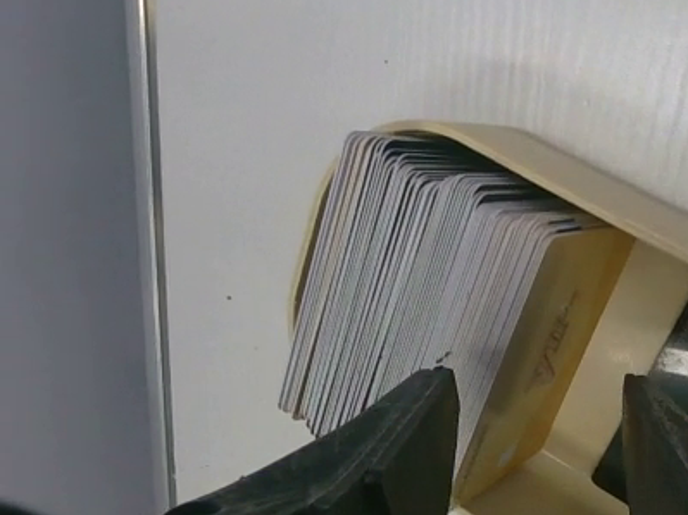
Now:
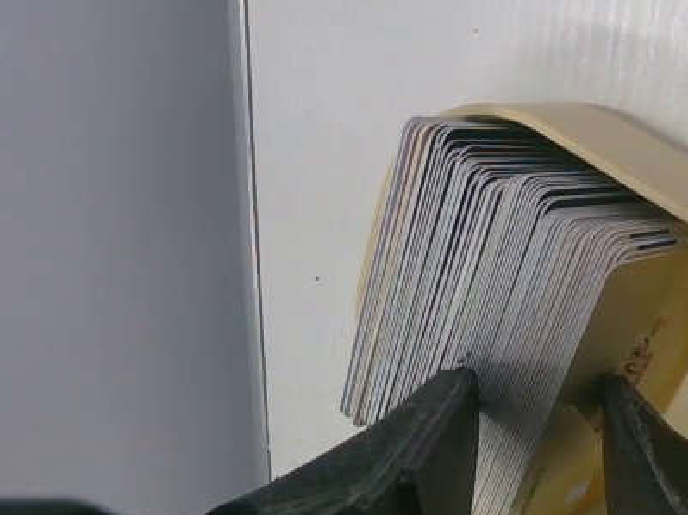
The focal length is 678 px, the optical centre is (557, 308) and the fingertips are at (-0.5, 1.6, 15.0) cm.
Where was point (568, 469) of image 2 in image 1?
[500, 434]
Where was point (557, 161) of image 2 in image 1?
[475, 167]
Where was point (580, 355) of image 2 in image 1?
[518, 328]
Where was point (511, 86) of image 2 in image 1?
[420, 110]
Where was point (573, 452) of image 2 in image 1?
[506, 418]
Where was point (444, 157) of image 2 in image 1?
[383, 164]
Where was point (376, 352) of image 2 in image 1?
[318, 343]
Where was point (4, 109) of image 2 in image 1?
out of view
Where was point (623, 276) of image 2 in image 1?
[547, 255]
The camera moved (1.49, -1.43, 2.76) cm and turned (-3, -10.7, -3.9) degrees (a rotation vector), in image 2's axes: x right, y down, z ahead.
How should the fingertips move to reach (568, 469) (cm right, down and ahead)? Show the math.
Same point in image 1: (500, 434)
Lens distortion: small
Corrected for the turn = (500, 434) rotated by (3, 10.7, 3.9) degrees = (620, 398)
Shift in y = 398 − 469 = -71 px
Pixels from centre = 398 − 308 = 90 px
Depth = (focal length × move down − pixels from centre × move ahead) ÷ shift = (678 × (-1.43) − 90 × 2.76) ÷ (-71) = (-969.54 − 248.4) ÷ (-71) = -1217.94 ÷ (-71) = 17.2 cm
Right of the camera = (x − centre x) × depth ÷ focal length = (568 − 557) × 17.2 ÷ 678 = 0.3 cm
Down from the camera = (y − centre y) × depth ÷ focal length = (469 − 308) × 17.2 ÷ 678 = 4.1 cm
From the fingertips = (right, down, depth) − fingertips = (0.3, 4.1, 17.2) − (-0.5, 1.6, 15.0) = (0.8, 2.5, 2.2) cm
Between the fingers? no
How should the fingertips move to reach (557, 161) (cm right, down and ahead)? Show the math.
Same point in image 1: (475, 167)
Lens distortion: small
Corrected for the turn = (475, 167) rotated by (3, 10.7, 3.9) degrees = (613, 129)
Shift in x = 613 − 557 = 56 px
Pixels from centre = 613 − 557 = 56 px
Depth = (focal length × move right − pixels from centre × move ahead) ÷ shift = (678 × 1.49 − 56 × 2.76) ÷ 56 = (1010.22 − 154.56) ÷ 56 = 855.66 ÷ 56 = 15.3 cm
Right of the camera = (x − centre x) × depth ÷ focal length = (557 − 557) × 15.3 ÷ 678 = 0.0 cm
Down from the camera = (y − centre y) × depth ÷ focal length = (161 − 308) × 15.3 ÷ 678 = -3.3 cm
From the fingertips = (right, down, depth) − fingertips = (0.0, -3.3, 15.3) − (-0.5, 1.6, 15.0) = (0.5, -4.9, 0.3) cm
Between the fingers? no
